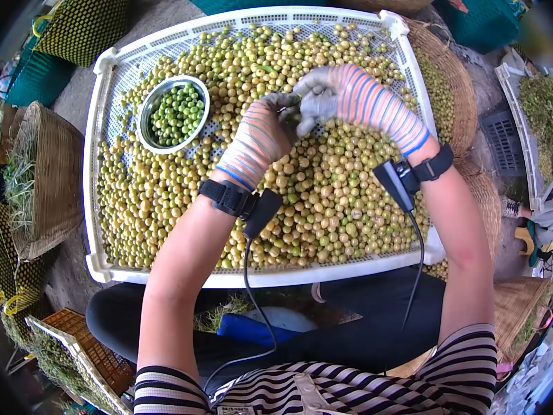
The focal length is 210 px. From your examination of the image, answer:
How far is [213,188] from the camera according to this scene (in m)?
0.246

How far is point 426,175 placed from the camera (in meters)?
0.203

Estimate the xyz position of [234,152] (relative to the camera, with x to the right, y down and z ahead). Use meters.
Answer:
(-0.052, -0.068, 0.255)

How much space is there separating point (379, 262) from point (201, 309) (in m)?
0.601

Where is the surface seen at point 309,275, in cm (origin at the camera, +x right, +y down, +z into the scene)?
(5.7, 11.7, 35.2)

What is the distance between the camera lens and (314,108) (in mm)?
237

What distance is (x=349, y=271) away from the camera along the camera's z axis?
0.357 metres

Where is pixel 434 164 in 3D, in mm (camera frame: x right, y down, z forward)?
(179, -48, 190)

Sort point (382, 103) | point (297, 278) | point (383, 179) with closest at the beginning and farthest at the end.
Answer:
point (382, 103), point (383, 179), point (297, 278)

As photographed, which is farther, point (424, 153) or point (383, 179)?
point (383, 179)

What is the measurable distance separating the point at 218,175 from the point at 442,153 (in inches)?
10.66

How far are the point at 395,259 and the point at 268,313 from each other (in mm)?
350

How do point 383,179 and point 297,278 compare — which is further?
point 297,278

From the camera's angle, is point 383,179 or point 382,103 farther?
point 383,179

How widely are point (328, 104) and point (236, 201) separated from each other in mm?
159

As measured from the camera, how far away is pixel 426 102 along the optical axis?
334 mm

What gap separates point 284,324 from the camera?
0.514 m

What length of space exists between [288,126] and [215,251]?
209 mm

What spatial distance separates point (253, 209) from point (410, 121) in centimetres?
21.8

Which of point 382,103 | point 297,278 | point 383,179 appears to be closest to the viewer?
point 382,103

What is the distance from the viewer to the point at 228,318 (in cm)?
49.9

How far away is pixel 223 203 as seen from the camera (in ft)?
0.796

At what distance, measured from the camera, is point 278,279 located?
35.6cm
